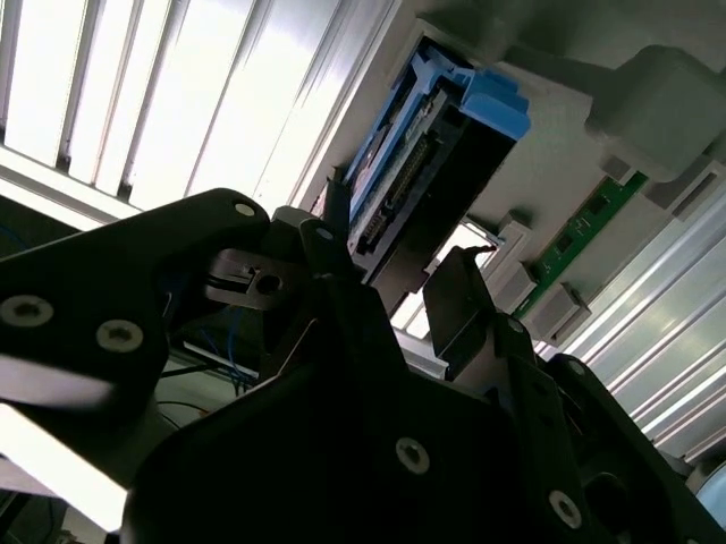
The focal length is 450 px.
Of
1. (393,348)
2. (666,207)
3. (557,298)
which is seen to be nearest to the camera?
(393,348)

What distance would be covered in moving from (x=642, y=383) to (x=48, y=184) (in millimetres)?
464

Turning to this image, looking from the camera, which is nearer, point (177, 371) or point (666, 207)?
point (666, 207)

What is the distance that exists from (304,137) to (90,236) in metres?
0.204

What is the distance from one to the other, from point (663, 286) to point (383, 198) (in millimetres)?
281

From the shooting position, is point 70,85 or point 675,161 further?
point 70,85

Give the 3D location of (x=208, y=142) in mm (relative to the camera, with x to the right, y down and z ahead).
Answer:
(-94, -78, 273)

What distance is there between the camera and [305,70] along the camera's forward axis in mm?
251

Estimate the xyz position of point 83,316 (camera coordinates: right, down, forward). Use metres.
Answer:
(-0.040, 0.007, 0.064)

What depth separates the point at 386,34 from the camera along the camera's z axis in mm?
236

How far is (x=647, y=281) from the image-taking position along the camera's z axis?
1.026ft

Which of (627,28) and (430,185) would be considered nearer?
(430,185)

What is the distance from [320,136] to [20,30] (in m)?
0.173

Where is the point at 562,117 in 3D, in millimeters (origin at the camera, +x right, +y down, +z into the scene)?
(113, -86, 252)

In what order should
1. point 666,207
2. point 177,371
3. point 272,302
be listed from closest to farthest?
point 272,302 < point 666,207 < point 177,371

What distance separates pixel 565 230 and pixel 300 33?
19.7cm

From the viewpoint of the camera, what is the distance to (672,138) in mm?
122

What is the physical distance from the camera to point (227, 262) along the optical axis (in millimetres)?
101

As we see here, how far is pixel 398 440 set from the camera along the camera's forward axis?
66 millimetres

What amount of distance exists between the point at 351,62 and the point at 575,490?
236mm

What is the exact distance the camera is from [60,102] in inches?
10.39

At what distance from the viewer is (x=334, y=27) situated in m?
0.239

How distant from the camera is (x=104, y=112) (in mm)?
267
